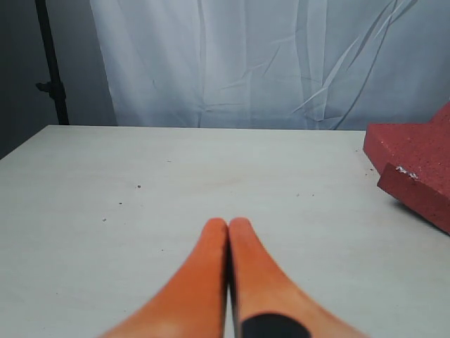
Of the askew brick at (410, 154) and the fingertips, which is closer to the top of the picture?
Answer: The askew brick at (410, 154).
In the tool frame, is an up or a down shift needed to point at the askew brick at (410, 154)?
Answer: Down.
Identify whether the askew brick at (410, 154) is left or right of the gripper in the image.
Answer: Right.
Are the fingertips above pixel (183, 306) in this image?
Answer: Yes.
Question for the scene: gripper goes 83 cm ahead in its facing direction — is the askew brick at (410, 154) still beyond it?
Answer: No.
